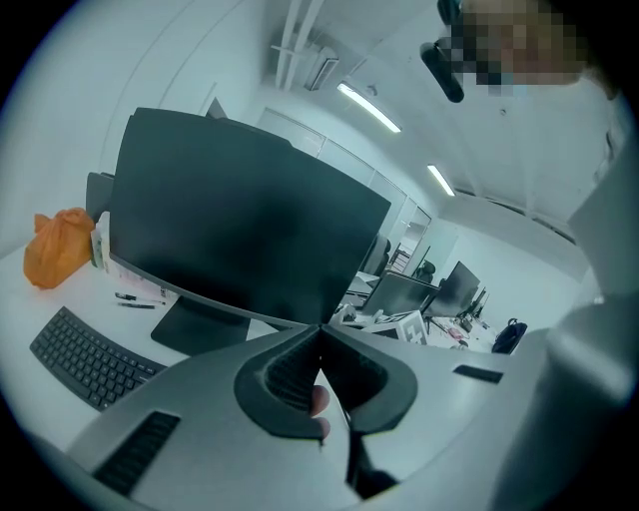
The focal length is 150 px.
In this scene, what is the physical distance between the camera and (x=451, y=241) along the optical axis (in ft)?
10.975

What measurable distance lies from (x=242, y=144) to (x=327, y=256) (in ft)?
0.765

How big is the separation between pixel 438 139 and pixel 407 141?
70.3 cm

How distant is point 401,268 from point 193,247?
15.497ft

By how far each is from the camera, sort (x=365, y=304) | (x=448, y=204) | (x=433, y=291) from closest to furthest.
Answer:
(x=365, y=304) → (x=433, y=291) → (x=448, y=204)

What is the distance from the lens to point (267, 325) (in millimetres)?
414

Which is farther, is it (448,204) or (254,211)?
(448,204)

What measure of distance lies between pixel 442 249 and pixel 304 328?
4.867m

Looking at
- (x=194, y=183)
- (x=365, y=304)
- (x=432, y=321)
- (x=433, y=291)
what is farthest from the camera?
(x=432, y=321)

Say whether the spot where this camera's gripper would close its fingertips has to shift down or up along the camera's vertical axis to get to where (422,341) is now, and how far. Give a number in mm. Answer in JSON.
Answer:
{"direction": "down", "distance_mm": 80}

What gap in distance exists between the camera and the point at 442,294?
0.701 m

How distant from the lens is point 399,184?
9.979 feet

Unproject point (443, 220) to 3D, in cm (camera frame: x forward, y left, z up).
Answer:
(362.7, -368.7, 97.5)

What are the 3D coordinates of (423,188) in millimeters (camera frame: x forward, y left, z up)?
(3281, -2752, 1700)

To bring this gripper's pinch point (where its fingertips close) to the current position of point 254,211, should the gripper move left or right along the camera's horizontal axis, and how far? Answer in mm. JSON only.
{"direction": "left", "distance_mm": 107}

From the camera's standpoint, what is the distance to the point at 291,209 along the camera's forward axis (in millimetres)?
231

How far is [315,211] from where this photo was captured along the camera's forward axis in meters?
0.240

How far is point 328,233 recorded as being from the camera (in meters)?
0.257

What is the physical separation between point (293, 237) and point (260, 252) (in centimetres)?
6.1

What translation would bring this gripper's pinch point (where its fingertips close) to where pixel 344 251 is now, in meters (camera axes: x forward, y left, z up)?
(0.165, -0.042, 0.057)

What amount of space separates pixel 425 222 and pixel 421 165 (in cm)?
162.5

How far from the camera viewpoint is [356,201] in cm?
24.9

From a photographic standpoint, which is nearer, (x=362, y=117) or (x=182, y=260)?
(x=182, y=260)

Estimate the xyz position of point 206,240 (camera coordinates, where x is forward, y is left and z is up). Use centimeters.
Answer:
(21.6, 18.5, 2.2)

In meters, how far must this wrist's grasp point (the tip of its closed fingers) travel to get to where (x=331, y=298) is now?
0.203

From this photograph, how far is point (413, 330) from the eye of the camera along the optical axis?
0.183m

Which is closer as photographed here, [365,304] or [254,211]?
[254,211]
